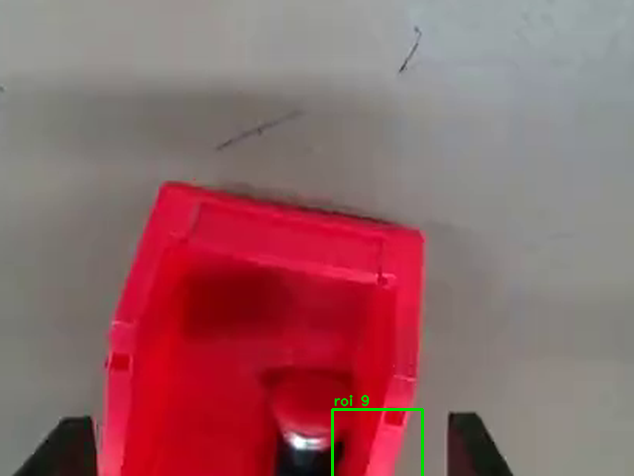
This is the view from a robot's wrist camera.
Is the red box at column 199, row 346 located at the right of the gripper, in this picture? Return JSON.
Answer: {"answer": false}
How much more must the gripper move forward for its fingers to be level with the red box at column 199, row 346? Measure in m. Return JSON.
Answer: {"answer_m": 0.131}
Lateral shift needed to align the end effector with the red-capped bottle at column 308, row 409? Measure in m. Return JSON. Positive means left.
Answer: {"left_m": -0.008}
